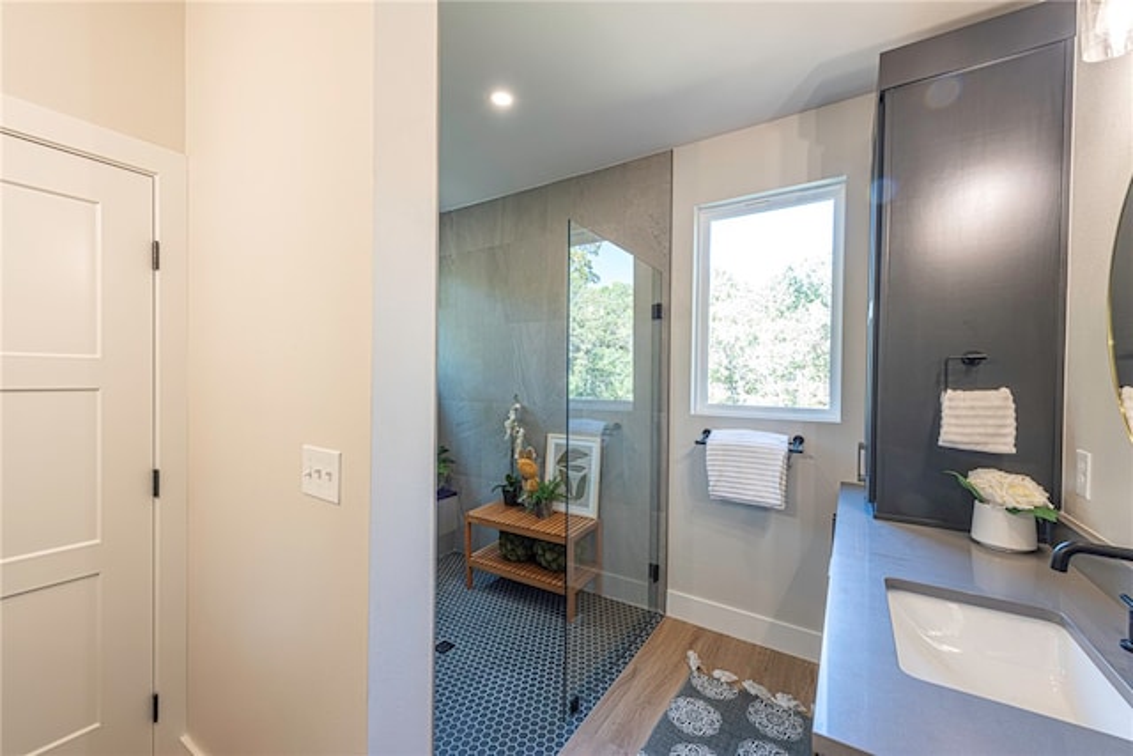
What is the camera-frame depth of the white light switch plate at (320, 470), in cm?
102.6
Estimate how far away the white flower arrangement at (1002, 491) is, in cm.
124.1
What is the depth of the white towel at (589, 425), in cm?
223.2
